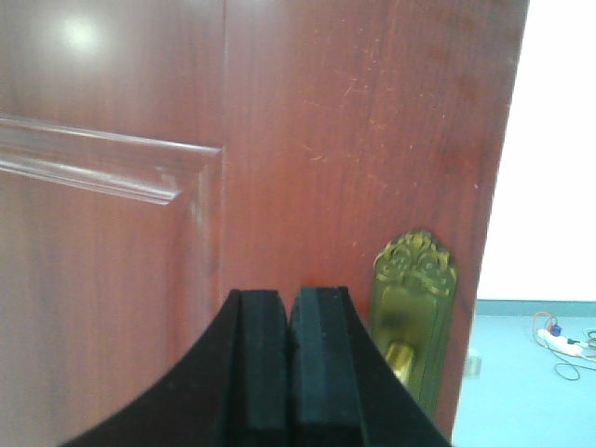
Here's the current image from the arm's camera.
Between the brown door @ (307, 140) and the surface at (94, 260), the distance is 21.2cm.
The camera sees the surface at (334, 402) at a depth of 7.6cm.
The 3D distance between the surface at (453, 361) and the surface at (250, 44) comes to 25.9cm.
